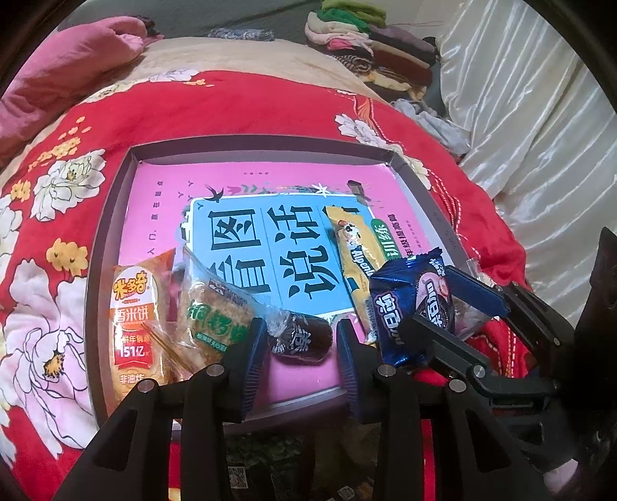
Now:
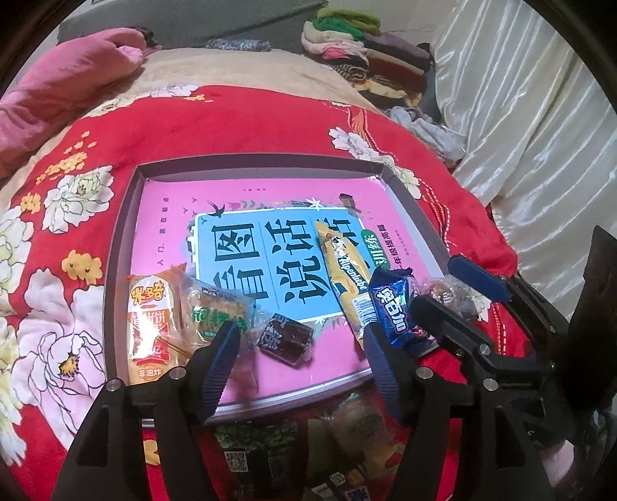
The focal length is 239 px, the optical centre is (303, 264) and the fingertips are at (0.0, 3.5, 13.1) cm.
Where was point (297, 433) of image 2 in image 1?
[302, 446]
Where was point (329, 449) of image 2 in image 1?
[338, 461]
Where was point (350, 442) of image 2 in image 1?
[361, 453]
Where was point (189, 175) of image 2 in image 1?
[186, 157]
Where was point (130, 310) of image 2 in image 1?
[112, 306]
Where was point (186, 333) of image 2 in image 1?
[175, 331]
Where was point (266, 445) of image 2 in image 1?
[268, 459]
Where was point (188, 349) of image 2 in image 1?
[177, 351]
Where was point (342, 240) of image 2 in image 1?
[356, 228]
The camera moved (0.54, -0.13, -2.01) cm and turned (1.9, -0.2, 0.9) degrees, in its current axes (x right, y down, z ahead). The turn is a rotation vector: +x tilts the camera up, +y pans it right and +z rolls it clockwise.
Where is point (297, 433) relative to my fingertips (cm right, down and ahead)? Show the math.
Same point in image 1: (302, 446)
Lens distortion: too large to triangulate
Estimated depth ≈ 11.7 cm
Right of the camera ≈ -0.4 cm
Down from the camera ≈ 10.2 cm
From the fingertips = (right, down, depth) - fingertips = (-0.4, 10.2, 11.7) - (0.0, 3.5, 13.1) = (-0.4, 6.7, -1.4) cm
Between the fingers? no
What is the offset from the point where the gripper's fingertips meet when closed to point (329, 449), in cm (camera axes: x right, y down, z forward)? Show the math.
Same point in image 1: (338, 461)
Lens distortion: too large to triangulate
Estimated depth ≈ 11.6 cm
Right of the camera ≈ 1.6 cm
Down from the camera ≈ 11.7 cm
From the fingertips = (right, down, depth) - fingertips = (1.6, 11.7, 11.6) - (0.0, 3.5, 13.1) = (1.6, 8.2, -1.5) cm
Between the fingers? no
